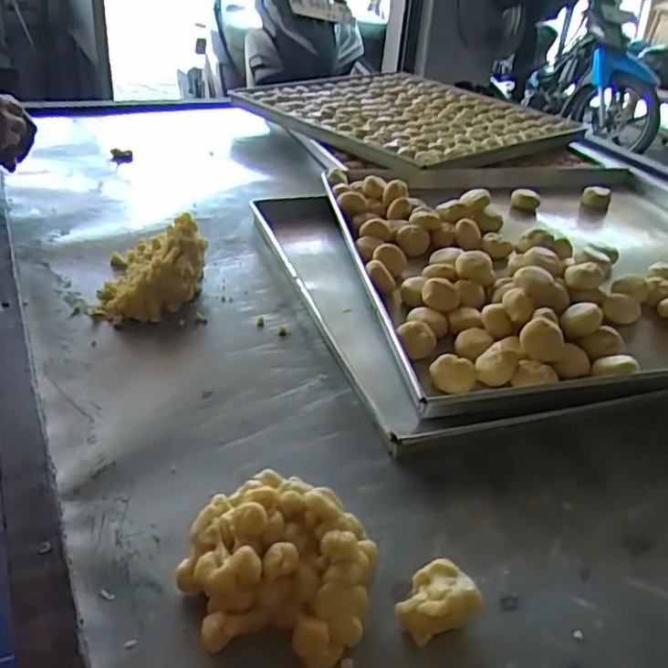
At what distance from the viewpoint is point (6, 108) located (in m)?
0.813

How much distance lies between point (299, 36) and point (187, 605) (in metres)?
2.041

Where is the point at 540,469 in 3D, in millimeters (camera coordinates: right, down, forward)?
(172, 113, 548)

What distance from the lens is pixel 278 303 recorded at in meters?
0.731

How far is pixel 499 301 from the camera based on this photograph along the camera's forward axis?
26.27 inches

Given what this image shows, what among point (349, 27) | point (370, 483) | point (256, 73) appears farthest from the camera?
point (256, 73)

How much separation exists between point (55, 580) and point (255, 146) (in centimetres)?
92.9

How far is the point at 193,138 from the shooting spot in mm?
1244

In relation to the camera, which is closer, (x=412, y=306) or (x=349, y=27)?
(x=412, y=306)

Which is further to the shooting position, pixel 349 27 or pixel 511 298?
pixel 349 27

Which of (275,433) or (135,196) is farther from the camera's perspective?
(135,196)

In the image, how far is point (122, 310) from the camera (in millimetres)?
679

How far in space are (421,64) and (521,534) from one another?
1.793 metres

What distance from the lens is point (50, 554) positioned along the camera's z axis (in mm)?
434

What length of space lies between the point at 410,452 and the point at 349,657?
18.4 cm

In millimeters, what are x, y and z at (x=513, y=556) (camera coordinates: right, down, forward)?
(130, 161, 475)

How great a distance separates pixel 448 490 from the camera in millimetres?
519

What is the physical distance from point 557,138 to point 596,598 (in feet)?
3.103

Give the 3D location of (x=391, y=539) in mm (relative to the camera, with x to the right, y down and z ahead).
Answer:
(43, 152, 485)

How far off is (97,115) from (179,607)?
106.2 centimetres

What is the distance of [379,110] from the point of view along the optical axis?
120.7 cm

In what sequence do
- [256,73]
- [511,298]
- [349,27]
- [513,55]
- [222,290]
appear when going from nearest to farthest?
1. [511,298]
2. [222,290]
3. [513,55]
4. [349,27]
5. [256,73]

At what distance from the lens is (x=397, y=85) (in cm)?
133.5
